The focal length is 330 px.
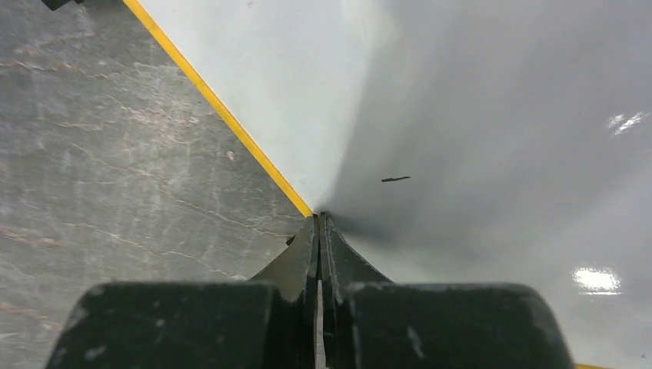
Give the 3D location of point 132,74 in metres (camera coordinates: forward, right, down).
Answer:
(0.154, -0.090, -0.052)

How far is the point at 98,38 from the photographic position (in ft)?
0.490

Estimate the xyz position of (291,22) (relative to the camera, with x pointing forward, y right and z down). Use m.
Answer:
(0.151, -0.015, -0.074)

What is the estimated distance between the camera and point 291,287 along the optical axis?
7.3cm

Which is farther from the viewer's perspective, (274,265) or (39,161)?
(39,161)

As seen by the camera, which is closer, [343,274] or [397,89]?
[343,274]

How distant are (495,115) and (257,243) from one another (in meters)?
0.140

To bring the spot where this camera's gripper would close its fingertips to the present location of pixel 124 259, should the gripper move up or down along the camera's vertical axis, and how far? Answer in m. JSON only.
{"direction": "down", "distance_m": 0.023}

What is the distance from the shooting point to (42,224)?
17.2 cm

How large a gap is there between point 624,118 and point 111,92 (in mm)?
253

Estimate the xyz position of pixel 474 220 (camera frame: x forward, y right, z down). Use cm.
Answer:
(18.5, 8.4, 1.9)

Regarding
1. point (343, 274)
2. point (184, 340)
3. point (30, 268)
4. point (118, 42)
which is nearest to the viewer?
point (184, 340)

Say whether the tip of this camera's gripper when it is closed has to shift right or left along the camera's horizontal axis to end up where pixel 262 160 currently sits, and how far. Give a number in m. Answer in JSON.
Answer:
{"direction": "left", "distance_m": 0.030}

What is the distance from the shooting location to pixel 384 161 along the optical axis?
17.2 cm

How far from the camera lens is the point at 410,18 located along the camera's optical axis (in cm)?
15.1

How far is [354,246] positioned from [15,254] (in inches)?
7.19

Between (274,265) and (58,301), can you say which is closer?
(274,265)

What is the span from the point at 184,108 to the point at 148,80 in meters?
0.020

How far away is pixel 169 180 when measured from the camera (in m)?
0.169

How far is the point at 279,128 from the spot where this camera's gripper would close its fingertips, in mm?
52

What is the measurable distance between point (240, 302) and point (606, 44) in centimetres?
20.5

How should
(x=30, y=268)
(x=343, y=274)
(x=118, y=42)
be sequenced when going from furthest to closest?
(x=30, y=268), (x=118, y=42), (x=343, y=274)

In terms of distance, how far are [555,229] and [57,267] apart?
0.912 feet

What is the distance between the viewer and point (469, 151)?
17.1 cm

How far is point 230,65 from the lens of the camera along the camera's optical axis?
6.16 inches

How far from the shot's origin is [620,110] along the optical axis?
165 mm

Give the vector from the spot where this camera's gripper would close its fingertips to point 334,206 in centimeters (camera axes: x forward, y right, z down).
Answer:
(3.1, 0.7, -0.6)
